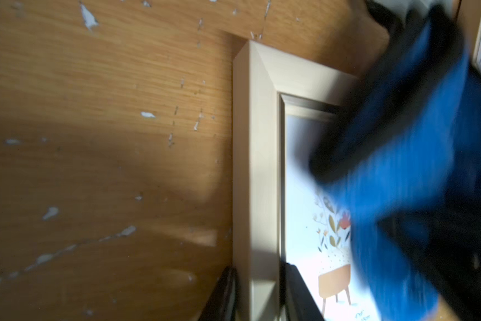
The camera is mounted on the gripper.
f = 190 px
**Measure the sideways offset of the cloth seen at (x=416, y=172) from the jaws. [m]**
right 0.083 metres

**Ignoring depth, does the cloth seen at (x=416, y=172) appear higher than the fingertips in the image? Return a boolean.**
true

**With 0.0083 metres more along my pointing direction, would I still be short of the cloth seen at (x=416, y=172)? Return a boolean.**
true

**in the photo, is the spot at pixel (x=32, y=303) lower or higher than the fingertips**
lower

